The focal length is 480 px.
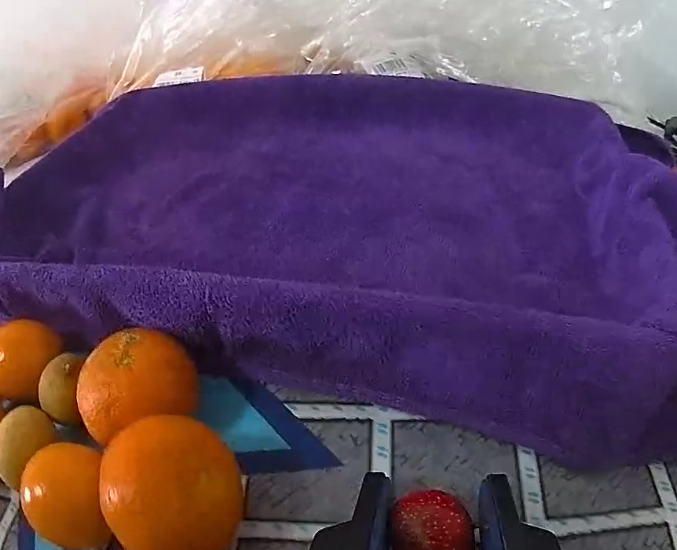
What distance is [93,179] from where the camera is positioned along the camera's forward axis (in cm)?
27.6

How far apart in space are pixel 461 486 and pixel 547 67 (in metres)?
0.340

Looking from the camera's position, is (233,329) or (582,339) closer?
(582,339)

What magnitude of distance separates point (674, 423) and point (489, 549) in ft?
0.240

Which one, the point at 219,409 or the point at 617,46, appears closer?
the point at 219,409

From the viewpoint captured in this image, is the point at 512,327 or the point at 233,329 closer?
the point at 512,327

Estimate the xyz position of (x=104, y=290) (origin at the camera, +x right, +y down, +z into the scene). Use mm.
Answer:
(-80, 2, 152)

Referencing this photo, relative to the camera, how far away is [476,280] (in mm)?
177

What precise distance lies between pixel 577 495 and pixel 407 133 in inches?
9.01

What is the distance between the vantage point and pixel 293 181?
0.833ft

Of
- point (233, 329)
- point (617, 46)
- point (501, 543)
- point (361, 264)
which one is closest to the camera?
point (501, 543)

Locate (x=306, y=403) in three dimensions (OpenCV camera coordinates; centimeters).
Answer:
(-1.1, 4.0, 14.9)

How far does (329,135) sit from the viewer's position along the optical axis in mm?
296

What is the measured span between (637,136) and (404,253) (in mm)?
180

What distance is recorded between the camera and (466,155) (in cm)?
26.2

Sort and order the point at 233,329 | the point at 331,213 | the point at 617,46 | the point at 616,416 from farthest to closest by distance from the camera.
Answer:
1. the point at 617,46
2. the point at 331,213
3. the point at 233,329
4. the point at 616,416

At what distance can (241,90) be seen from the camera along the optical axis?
0.308 m

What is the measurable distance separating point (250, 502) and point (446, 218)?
5.67 inches

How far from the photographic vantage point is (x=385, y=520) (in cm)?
9.8

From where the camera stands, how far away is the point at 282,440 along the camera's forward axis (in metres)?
0.140

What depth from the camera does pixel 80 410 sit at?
0.427ft

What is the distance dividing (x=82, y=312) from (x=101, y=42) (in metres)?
0.410

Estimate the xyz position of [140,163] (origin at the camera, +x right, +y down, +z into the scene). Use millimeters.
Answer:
(-130, -76, 294)
